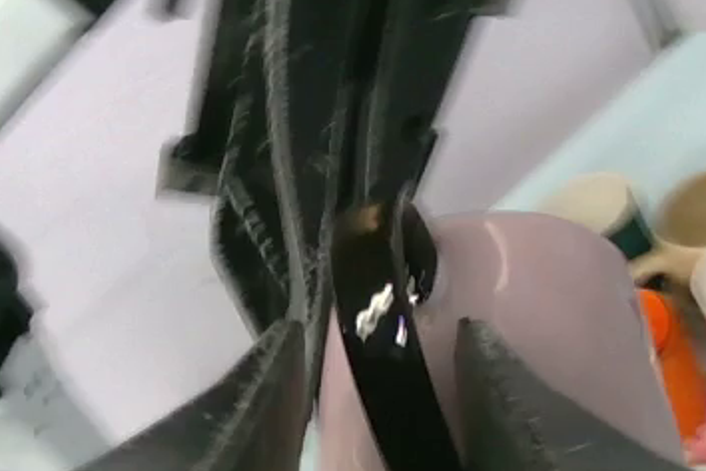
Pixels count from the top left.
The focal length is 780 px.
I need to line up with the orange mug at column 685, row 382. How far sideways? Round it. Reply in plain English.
20 cm right, approximately.
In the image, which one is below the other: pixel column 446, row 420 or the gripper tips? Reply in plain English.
Pixel column 446, row 420 appears below the gripper tips in the image.
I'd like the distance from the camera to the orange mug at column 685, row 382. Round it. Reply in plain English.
51 cm or so.
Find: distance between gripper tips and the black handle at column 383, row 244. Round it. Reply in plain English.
Approximately 2 cm.
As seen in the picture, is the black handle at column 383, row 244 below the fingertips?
No.
